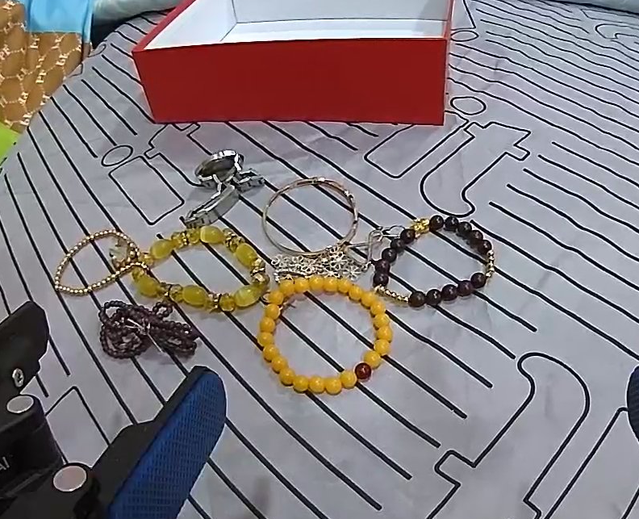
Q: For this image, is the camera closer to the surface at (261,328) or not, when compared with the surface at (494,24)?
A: Yes.
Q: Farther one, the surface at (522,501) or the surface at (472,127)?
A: surface at (472,127)
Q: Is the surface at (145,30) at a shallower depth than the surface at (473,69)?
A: No.
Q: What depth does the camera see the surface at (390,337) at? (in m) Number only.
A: 0.230
